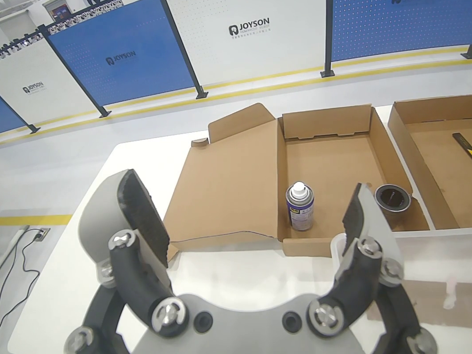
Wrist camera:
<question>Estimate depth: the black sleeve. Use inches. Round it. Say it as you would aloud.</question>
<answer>thirteen inches</answer>
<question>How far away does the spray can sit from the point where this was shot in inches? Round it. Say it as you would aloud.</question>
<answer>thirteen inches</answer>
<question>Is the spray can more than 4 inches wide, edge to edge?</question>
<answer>no</answer>
